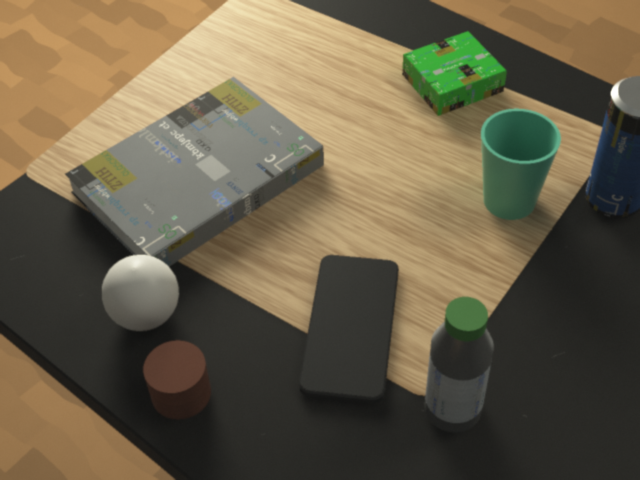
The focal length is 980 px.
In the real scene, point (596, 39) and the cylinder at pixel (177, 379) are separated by 1.872 m, point to point.
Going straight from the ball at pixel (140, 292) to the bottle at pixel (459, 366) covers 0.271 m.
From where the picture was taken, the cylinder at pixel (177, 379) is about 0.772 m away.
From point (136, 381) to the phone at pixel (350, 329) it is 0.185 m.
